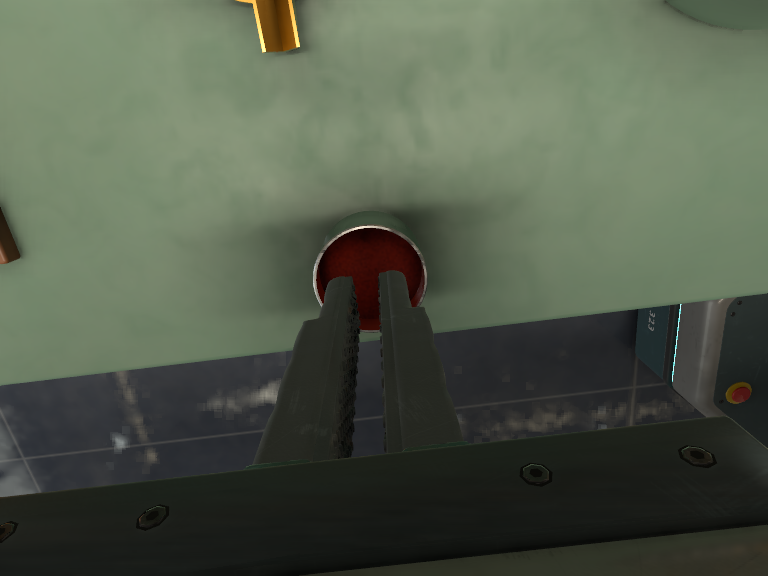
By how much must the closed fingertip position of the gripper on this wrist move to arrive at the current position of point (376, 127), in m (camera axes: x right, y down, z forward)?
(0.003, -0.089, 0.033)

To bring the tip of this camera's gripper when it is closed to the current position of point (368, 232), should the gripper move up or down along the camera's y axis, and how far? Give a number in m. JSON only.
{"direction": "up", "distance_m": 0.033}

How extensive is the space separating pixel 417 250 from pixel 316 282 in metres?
0.053

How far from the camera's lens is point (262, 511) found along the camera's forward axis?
68mm

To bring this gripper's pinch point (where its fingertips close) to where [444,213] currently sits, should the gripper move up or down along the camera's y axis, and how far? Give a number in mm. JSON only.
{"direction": "up", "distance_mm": 47}

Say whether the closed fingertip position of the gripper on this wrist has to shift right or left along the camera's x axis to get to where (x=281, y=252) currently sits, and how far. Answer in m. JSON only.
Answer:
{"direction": "left", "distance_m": 0.052}

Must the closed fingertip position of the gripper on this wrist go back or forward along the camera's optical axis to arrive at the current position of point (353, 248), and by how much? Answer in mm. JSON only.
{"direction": "forward", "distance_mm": 29}

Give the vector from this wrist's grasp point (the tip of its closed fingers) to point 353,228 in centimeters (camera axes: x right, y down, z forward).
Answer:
(-0.8, -3.4, 1.3)

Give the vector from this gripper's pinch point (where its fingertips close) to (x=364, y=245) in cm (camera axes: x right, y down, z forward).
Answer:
(-0.3, -2.7, 2.9)

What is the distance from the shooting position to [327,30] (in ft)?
0.737

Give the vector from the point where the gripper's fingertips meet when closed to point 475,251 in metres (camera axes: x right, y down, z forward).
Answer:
(0.060, -0.026, 0.058)

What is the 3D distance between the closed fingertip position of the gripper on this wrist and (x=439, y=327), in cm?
8.7

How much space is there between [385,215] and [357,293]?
4.5cm

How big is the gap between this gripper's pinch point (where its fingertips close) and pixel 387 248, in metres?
0.040

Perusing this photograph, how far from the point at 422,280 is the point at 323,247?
0.055 meters

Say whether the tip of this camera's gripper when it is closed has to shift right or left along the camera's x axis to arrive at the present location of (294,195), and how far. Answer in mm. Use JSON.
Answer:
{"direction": "left", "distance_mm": 43}

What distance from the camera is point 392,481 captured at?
0.071 metres

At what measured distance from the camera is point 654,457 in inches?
2.72

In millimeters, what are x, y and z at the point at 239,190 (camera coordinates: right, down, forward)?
(-79, -53, 250)

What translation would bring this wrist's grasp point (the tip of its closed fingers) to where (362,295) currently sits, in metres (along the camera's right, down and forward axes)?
(-0.005, -0.001, 0.038)
